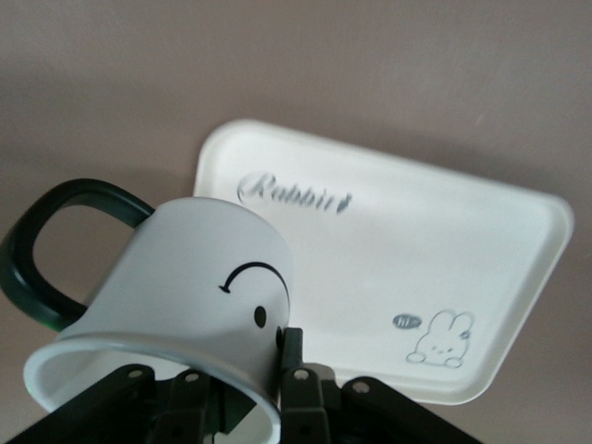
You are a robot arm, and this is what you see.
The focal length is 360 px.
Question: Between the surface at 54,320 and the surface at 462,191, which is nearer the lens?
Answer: the surface at 54,320

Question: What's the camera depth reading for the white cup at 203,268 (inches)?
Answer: 5.3 in

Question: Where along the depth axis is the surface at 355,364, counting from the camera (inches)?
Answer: 13.3 in

